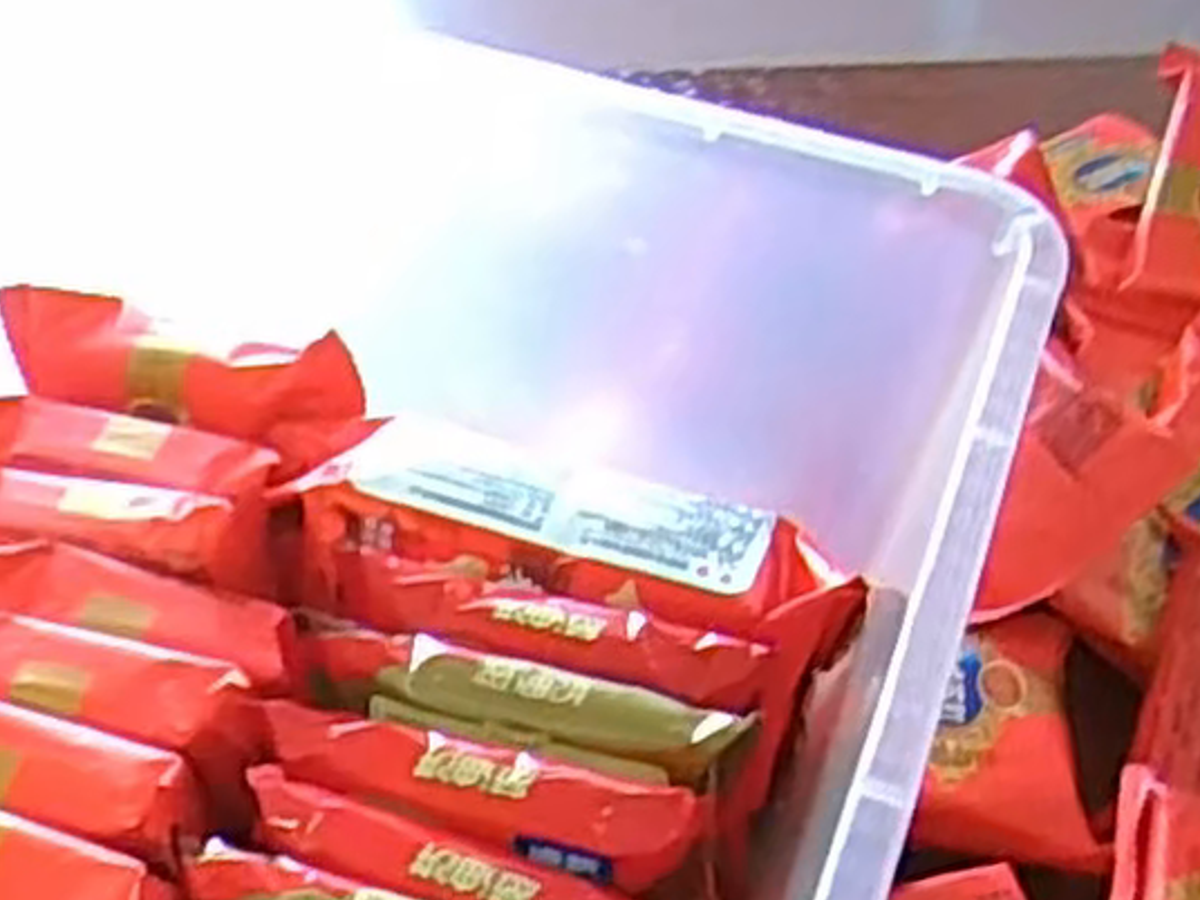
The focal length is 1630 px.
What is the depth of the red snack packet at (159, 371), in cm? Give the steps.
Endpoints: (7, 339), (366, 398)
Actual size ≈ 8.8 cm
Apparent size = √((366 − 7)² + (398 − 339)²) = 364 px
Depth = focal length × actual size ÷ apparent size = 1630 × 8.8 ÷ 364 = 39.4 cm
